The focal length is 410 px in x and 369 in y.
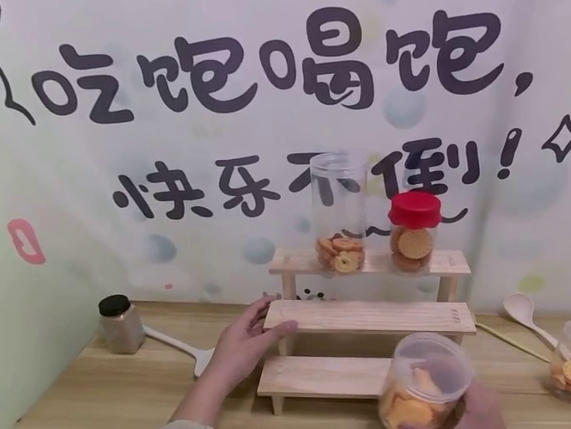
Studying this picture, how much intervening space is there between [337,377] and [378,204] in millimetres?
281

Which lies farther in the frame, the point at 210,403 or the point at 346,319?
the point at 346,319

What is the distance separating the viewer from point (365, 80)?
531 mm

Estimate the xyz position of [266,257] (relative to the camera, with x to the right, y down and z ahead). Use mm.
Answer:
(-32, 85, 736)

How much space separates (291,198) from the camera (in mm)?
662

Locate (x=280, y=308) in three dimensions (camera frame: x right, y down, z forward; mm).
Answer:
(-6, 156, 617)

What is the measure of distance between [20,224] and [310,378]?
45.9 centimetres

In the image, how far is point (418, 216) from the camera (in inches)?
20.50

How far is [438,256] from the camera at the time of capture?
60.7 centimetres

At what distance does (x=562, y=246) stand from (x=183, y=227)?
651 mm

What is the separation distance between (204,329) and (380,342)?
300 mm

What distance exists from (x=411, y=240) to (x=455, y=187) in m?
0.131

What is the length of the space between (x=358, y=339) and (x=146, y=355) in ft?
1.135

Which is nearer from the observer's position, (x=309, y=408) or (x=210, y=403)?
(x=210, y=403)

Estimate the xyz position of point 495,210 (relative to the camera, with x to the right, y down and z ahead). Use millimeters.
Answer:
(339, -7, 624)

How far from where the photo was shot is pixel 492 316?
0.707 m

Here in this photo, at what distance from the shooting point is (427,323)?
555 millimetres

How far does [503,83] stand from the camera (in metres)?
0.508

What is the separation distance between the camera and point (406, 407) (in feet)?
1.473

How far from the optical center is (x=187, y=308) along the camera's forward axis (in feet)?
2.507
